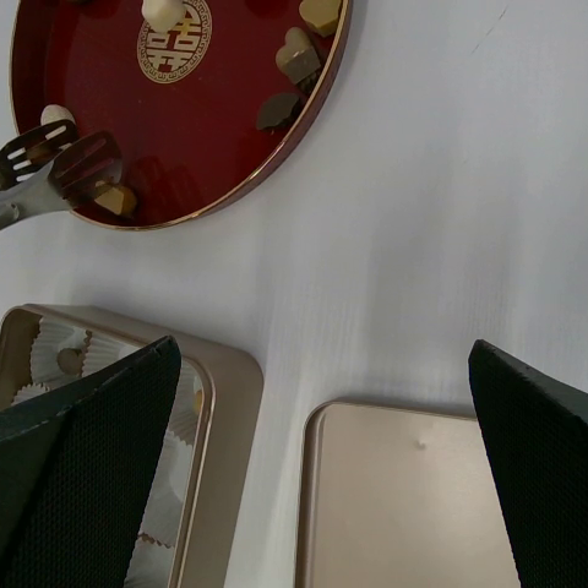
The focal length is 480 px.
Estimate how far the red plate at <183, 135> sits to the left or right of the gripper tips.
left by 11 centimeters
What is the projected distance from the fingertips to the red plate at <183, 135> along the approach direction?
23 centimeters
Should the TCP slide left or right to align with the chocolate at <297, 55>?
left
What is the depth value of the chocolate at <297, 55>?
30 centimeters
